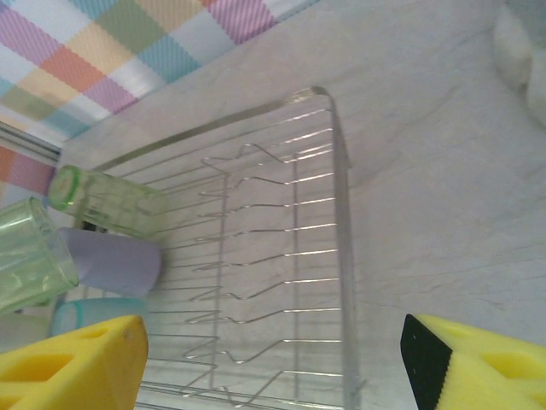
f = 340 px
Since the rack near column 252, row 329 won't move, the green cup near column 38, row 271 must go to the right in the image to meet it.
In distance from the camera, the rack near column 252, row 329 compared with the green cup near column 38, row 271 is farther.
